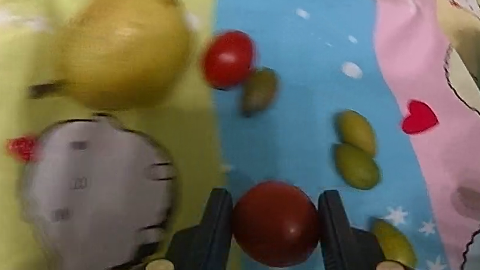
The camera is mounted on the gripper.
Q: I'm curious how wide the red tomato at 273,220 is.
A: 1.1 inches
Q: Of the red tomato at 273,220 and the yellow pear at 125,51, which one is farther from the camera?
A: the yellow pear
